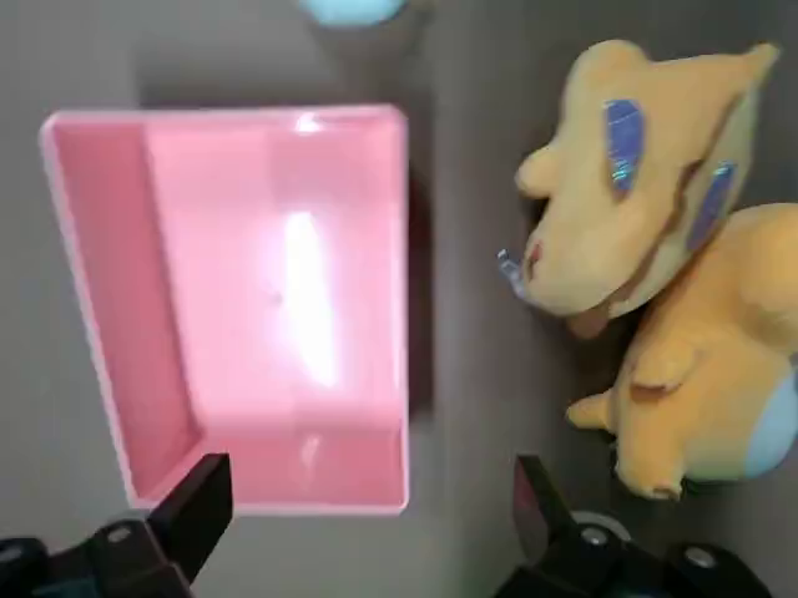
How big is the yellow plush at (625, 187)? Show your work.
True size ≈ 19.1 cm
Edges: (558, 315), (695, 57)
Size in pixels = sqrt((695 - 558)^2 + (315 - 57)^2) = 292 px
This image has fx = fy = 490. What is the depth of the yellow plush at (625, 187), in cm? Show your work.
Depth = focal length * true size / size in pixels = 490 * 19.1 / 292 = 32.1 cm
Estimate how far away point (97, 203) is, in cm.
36.4
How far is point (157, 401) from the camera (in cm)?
44.1
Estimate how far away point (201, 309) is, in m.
0.464
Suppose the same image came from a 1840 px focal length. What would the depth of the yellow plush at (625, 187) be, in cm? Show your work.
Depth = focal length * true size / size in pixels = 1840 * 19.1 / 292 = 120.4 cm
